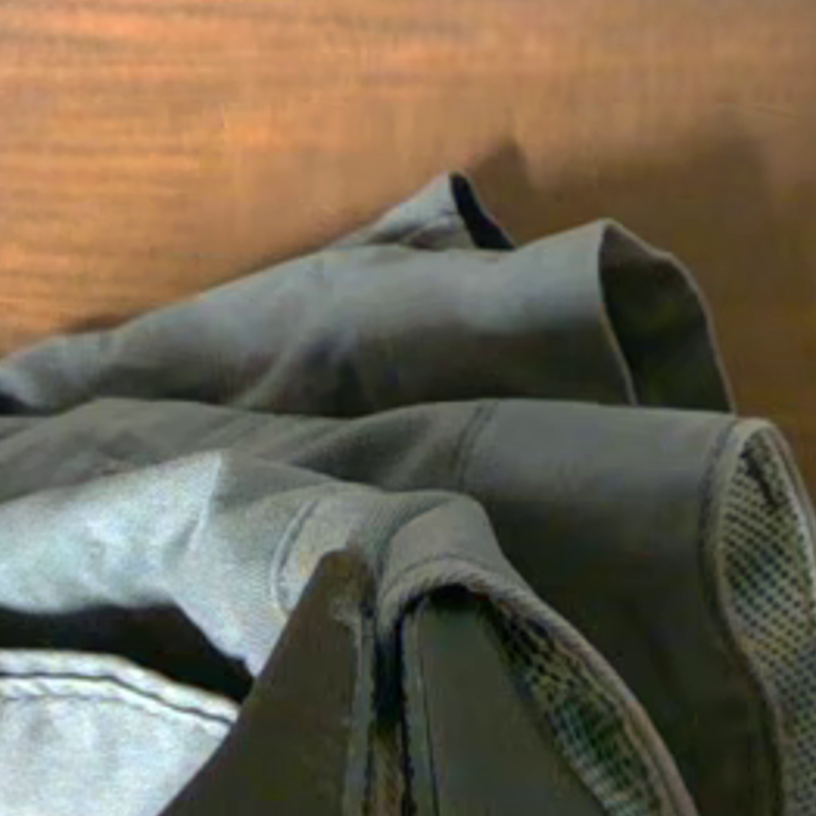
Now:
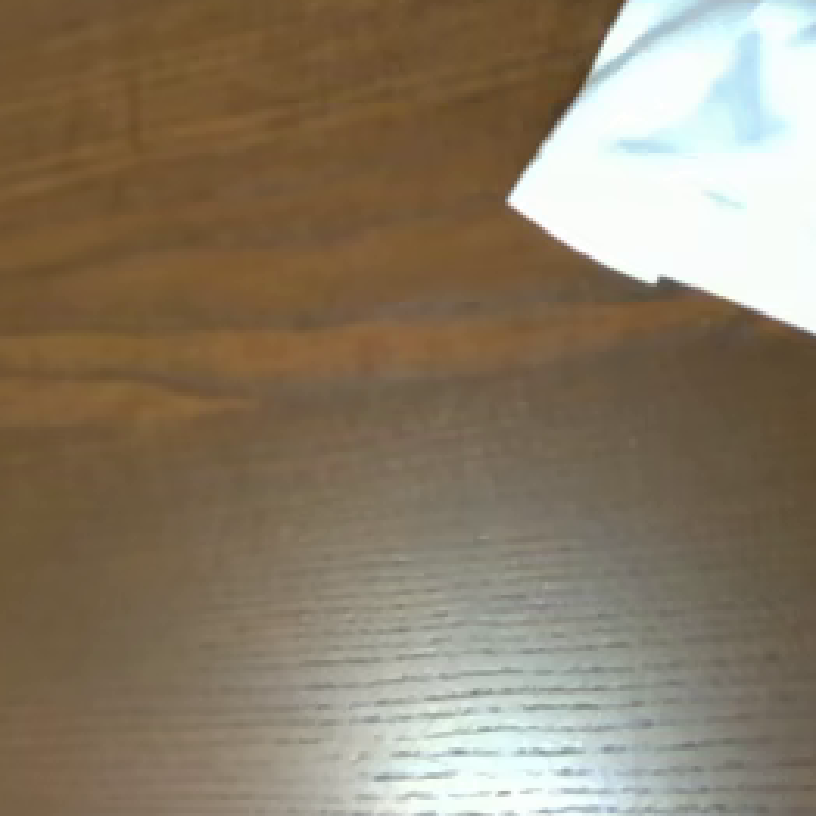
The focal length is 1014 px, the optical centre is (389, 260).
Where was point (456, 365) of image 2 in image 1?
out of view
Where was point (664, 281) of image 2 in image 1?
out of view
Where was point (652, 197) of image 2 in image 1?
out of view
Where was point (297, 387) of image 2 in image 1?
out of view
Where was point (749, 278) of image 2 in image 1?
out of view
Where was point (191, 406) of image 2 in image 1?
out of view
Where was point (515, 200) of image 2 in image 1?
out of view
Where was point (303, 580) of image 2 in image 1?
out of view
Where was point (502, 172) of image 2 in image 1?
out of view
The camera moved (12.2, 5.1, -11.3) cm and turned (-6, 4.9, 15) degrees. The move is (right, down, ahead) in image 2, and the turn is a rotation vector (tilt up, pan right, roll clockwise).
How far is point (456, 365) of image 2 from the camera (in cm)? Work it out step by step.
In image 1: out of view, so can't triangulate
Estimated depth ≈ 28.6 cm
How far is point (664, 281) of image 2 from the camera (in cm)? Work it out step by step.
In image 1: out of view, so can't triangulate
Estimated depth ≈ 27.0 cm
